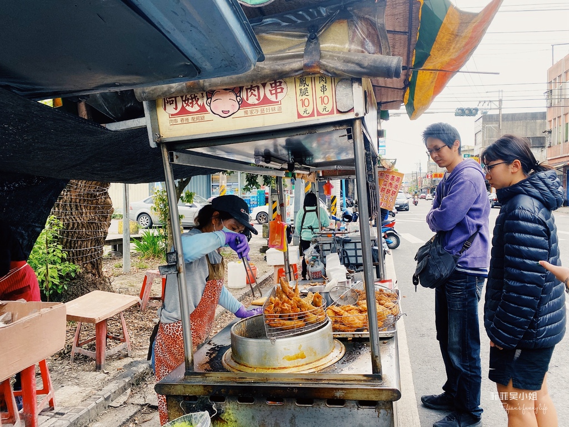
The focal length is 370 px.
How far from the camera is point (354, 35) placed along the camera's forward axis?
1.82 metres

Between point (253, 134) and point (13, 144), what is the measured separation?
151 centimetres

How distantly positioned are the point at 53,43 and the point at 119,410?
11.6 feet

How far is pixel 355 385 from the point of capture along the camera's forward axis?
75.2 inches

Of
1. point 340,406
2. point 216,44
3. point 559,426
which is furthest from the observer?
point 559,426

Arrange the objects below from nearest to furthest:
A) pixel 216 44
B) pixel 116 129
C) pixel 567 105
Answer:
pixel 216 44
pixel 116 129
pixel 567 105

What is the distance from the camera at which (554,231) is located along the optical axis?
7.63 ft

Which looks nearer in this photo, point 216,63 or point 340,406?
point 216,63

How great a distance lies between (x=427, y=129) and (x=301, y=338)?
6.97 feet

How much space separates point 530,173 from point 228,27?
2.30 m

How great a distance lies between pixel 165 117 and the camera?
2.06 meters

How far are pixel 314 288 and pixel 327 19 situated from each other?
2816mm

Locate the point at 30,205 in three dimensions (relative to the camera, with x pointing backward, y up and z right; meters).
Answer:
(-3.40, 0.07, -2.32)

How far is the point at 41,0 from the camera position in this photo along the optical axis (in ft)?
3.41

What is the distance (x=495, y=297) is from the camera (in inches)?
95.9

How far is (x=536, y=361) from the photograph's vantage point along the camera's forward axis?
2.29 metres

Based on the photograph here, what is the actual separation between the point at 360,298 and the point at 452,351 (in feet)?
2.75

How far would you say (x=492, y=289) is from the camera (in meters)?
2.48

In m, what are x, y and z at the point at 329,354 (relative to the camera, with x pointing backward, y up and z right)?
(-2.32, -0.88, 0.28)

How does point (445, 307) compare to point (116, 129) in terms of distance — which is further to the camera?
point (445, 307)

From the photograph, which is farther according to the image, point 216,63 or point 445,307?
point 445,307

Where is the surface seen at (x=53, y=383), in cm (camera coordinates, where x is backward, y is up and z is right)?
(-392, -180, -244)

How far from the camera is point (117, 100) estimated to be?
99.9 inches
